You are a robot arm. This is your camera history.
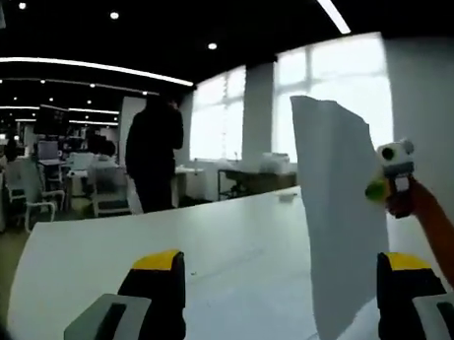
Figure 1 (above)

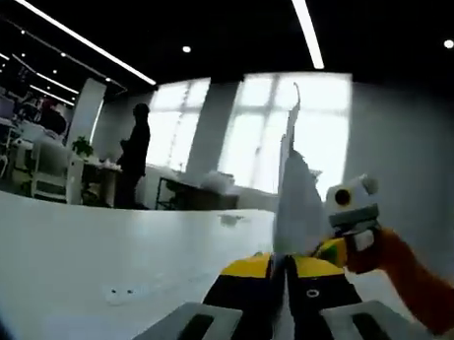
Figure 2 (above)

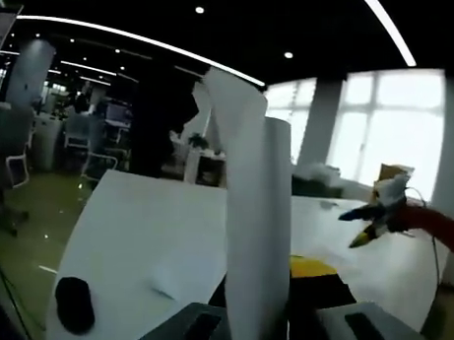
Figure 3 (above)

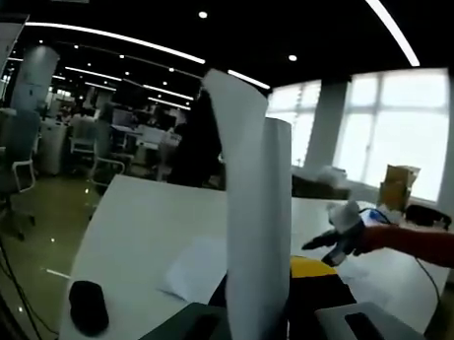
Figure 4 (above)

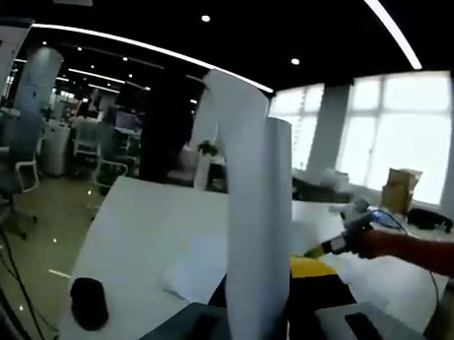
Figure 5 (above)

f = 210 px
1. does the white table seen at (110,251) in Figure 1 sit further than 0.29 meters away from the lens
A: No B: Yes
B
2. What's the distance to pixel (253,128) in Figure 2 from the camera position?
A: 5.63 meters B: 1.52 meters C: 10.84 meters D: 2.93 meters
D
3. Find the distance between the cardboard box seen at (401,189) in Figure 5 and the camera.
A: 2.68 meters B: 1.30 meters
B
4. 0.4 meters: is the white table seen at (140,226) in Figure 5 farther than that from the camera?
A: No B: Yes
B
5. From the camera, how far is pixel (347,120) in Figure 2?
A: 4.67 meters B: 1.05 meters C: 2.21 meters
C
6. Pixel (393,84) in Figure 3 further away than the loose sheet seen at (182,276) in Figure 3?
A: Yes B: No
A
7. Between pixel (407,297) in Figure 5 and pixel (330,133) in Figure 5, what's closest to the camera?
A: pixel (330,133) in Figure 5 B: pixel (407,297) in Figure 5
B
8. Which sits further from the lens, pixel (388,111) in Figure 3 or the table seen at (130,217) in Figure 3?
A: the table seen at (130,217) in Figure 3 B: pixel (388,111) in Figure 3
B
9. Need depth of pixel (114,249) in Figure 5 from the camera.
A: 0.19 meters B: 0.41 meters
B
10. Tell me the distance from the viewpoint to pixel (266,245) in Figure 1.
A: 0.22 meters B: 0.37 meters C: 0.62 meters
C
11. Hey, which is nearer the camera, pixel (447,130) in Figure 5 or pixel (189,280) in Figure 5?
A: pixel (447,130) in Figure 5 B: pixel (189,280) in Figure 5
B
